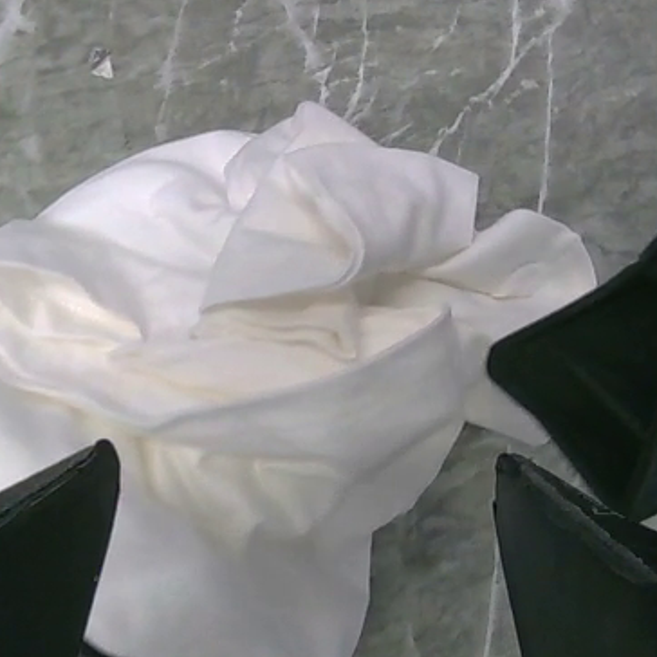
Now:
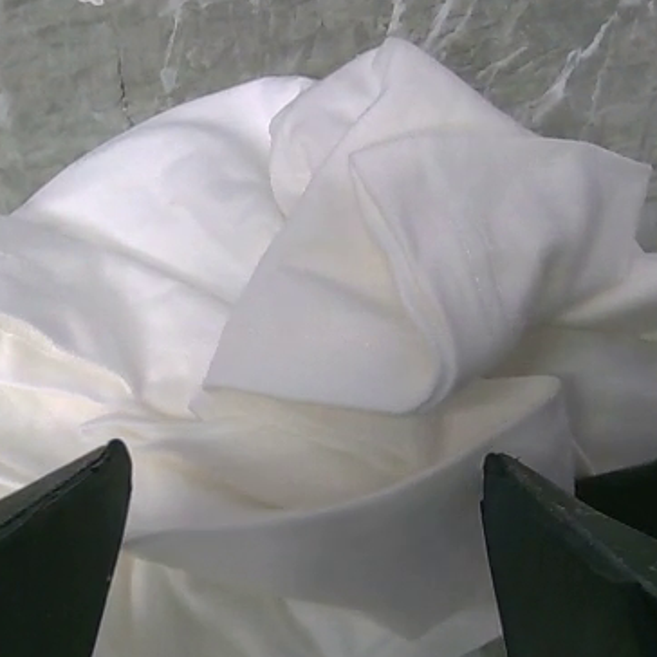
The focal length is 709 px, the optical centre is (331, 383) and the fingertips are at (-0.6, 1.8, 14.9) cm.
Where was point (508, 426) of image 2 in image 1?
[414, 336]
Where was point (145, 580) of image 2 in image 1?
[161, 461]
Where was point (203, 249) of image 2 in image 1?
[181, 247]
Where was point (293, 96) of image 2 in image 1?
[242, 145]
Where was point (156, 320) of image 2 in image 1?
[151, 293]
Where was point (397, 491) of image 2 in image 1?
[339, 379]
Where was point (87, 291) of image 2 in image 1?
[104, 269]
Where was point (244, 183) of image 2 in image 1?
[209, 204]
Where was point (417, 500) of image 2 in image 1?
[354, 385]
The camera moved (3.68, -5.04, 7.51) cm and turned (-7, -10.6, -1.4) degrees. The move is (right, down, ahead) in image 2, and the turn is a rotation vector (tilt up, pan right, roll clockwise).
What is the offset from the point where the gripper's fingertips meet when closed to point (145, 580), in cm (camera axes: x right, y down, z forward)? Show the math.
In image 1: (161, 461)
Lens distortion: small
Without the rotation = (161, 461) rotated by (7, 10.6, 1.4) degrees = (295, 370)
Disparity in y = 370 - 580 = -210 px
Pixels from centre = 370 - 383 = -13 px
Depth = (focal length · move down - pixels from centre · move ahead) / disparity = (709 · (-5.04) - (-13) · 7.51) / (-210) = (-3573.36 - (-97.63)) / (-210) = -3475.73 / (-210) = 16.6 cm
Right of the camera = (x - centre x) · depth / focal length = (145 - 331) · 16.6 / 709 = -4.4 cm
Down from the camera = (y - centre y) · depth / focal length = (580 - 383) · 16.6 / 709 = 4.6 cm
Offset = (right, down, depth) - fingertips = (-4.4, 4.6, 16.6) - (-0.6, 1.8, 14.9) = (-3.8, 2.8, 1.7) cm
Would closing now pinch that exact spot? no
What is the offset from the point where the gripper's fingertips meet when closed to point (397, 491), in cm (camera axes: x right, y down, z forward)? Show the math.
In image 1: (339, 379)
Lens distortion: small
Without the rotation = (339, 379) rotated by (7, 10.6, 1.4) degrees = (474, 293)
Disparity in y = 293 - 491 = -198 px
Pixels from centre = 293 - 383 = -90 px
Depth = (focal length · move down - pixels from centre · move ahead) / disparity = (709 · (-5.04) - (-90) · 7.51) / (-198) = (-3573.36 - (-675.9)) / (-198) = -2897.46 / (-198) = 14.6 cm
Right of the camera = (x - centre x) · depth / focal length = (397 - 331) · 14.6 / 709 = 1.4 cm
Down from the camera = (y - centre y) · depth / focal length = (491 - 383) · 14.6 / 709 = 2.2 cm
Offset = (right, down, depth) - fingertips = (1.4, 2.2, 14.6) - (-0.6, 1.8, 14.9) = (2.0, 0.4, -0.3) cm
Would closing now pinch that exact spot? yes
